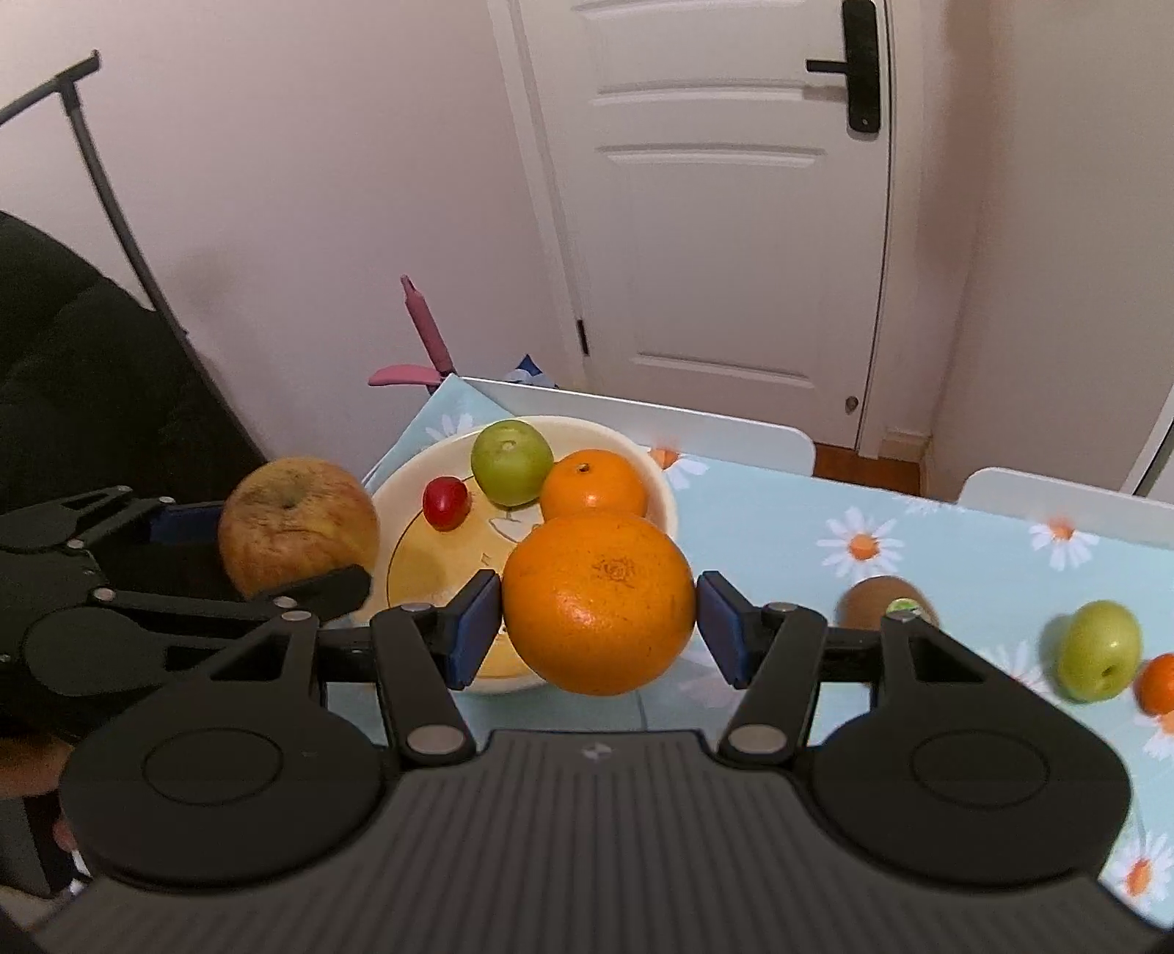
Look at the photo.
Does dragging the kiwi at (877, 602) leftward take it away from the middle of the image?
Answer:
no
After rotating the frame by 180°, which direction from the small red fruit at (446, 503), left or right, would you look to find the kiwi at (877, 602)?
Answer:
left
